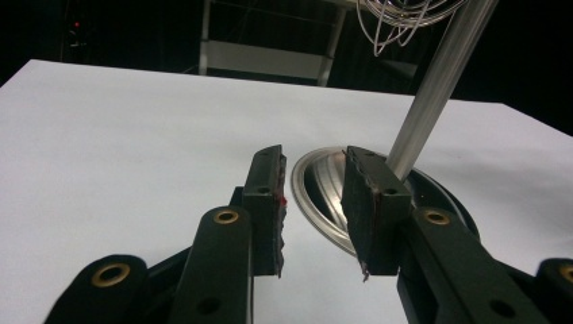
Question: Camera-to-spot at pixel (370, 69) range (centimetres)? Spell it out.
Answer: Two hundred ten centimetres

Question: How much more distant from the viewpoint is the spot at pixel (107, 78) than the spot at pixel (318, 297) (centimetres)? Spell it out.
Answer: Seventeen centimetres

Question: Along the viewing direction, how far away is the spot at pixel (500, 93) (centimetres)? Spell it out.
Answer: One hundred eleven centimetres

